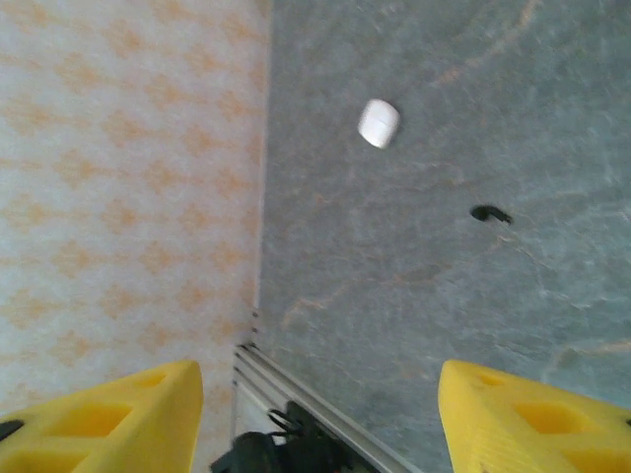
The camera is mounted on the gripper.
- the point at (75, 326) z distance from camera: 611 mm.
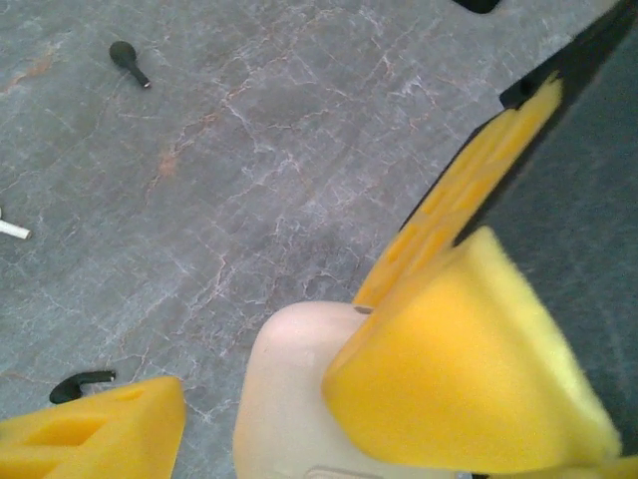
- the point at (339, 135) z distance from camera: 301 mm.
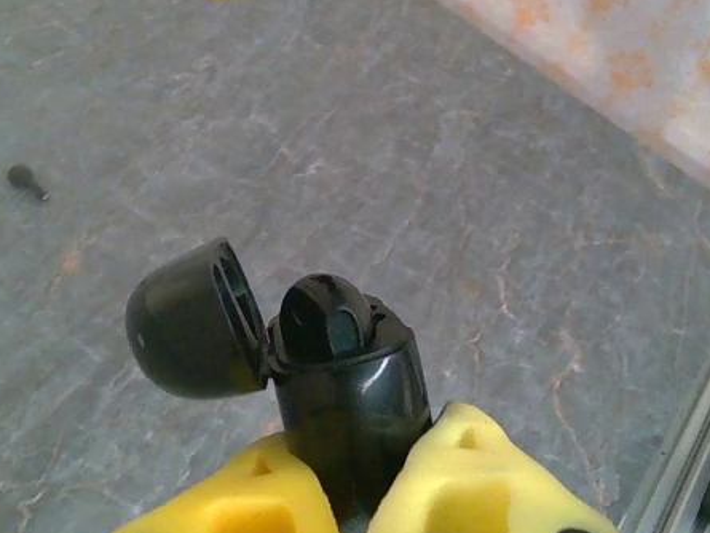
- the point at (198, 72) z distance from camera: 555 mm.
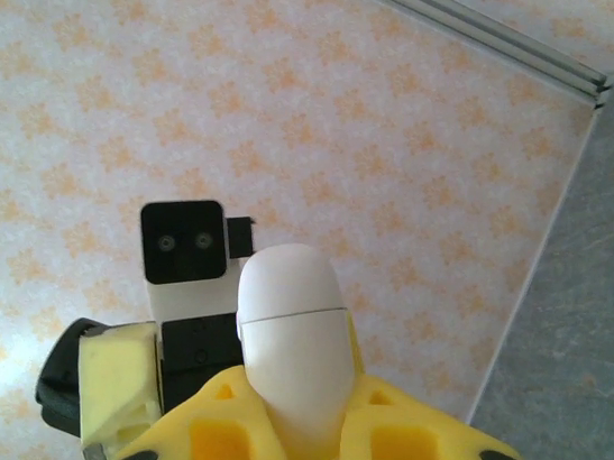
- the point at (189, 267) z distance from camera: 219 mm.
